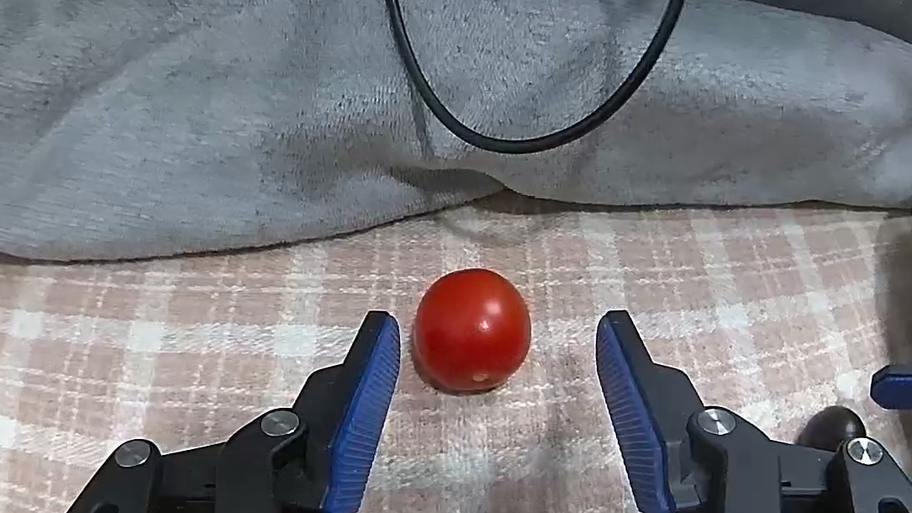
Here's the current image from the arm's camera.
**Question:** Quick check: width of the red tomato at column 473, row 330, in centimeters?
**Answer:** It's about 3.1cm across.

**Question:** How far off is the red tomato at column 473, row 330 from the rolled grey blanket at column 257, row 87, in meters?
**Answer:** They're about 0.091m apart.

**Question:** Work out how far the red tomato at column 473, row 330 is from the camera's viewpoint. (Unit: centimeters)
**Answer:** Depth: 12.6cm.

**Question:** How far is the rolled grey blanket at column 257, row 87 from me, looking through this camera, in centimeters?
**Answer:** Looks like 13.5cm.

